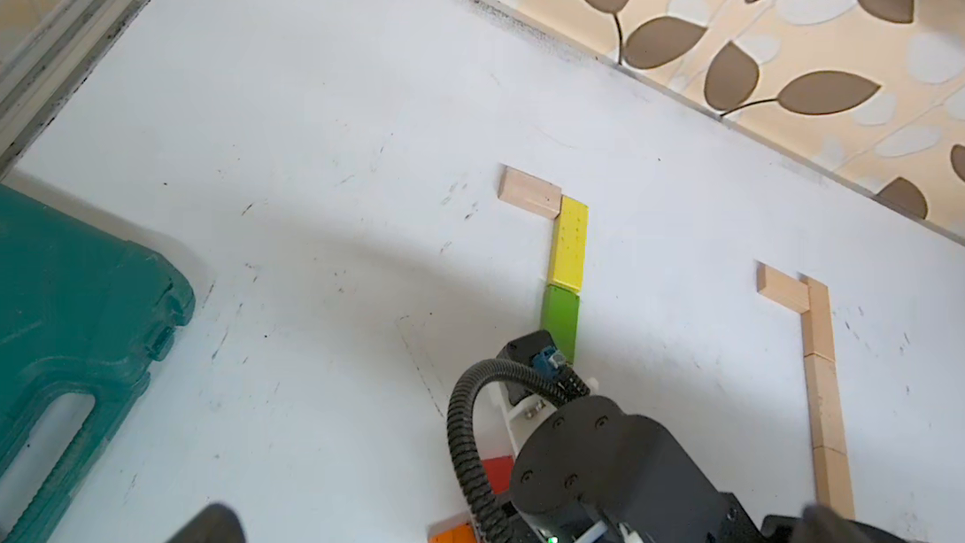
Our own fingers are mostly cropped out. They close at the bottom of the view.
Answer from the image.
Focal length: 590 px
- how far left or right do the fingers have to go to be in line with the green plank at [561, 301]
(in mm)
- Close to 37 millimetres right.
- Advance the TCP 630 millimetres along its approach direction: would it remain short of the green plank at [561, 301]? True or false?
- false
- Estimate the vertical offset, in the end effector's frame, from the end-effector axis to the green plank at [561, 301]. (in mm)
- The gripper should go 220 millimetres down.
